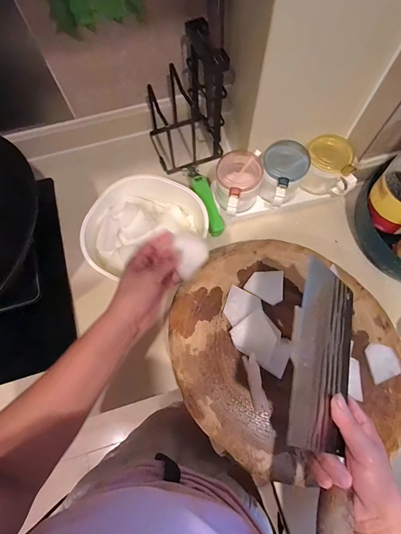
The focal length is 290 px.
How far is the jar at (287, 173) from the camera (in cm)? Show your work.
Opposite edges: (280, 140), (280, 205)
True size ~ 12.6 cm
Apparent size = 205 - 140 = 65 px
Distance = focal length * true size / apparent size = 290 * 12.6 / 65 = 56.2 cm
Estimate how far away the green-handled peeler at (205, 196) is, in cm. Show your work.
Opposite edges: (191, 167), (220, 235)
True size ~ 15.2 cm
Apparent size = sqrt((220 - 191)**2 + (235 - 167)**2) = 74 px
Distance = focal length * true size / apparent size = 290 * 15.2 / 74 = 59.6 cm
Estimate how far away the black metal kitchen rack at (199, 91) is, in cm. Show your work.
Opposite edges: (193, 18), (180, 172)
True size ~ 30.2 cm
Apparent size = sqrt((193 - 180)**2 + (172 - 18)**2) = 155 px
Distance = focal length * true size / apparent size = 290 * 30.2 / 155 = 56.5 cm
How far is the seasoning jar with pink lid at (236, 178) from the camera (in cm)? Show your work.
Opposite edges: (239, 150), (239, 213)
True size ~ 12.3 cm
Apparent size = 213 - 150 = 63 px
Distance = focal length * true size / apparent size = 290 * 12.3 / 63 = 56.6 cm
